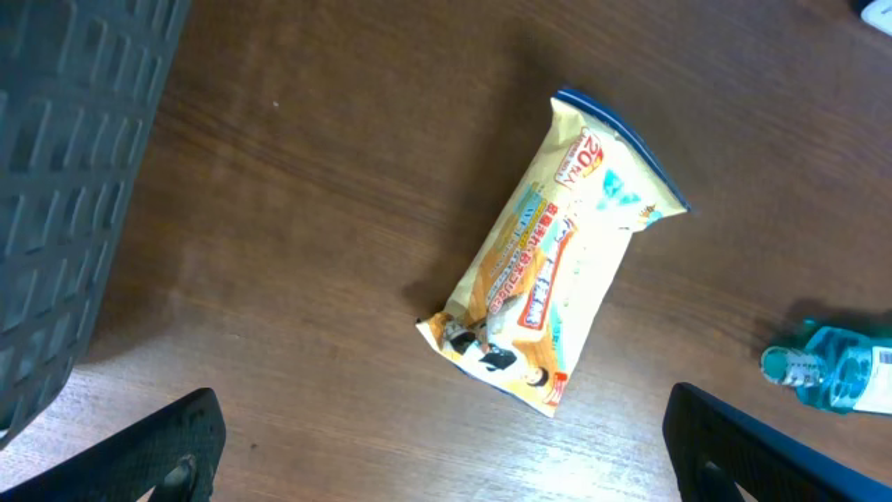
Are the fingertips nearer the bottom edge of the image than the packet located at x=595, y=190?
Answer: yes
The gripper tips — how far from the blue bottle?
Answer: 16.8 inches
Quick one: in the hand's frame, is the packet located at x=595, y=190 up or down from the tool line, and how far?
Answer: down by 1.0 inches
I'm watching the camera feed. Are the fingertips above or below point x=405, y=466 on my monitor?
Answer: above
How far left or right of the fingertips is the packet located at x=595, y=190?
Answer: right by 4.0 inches
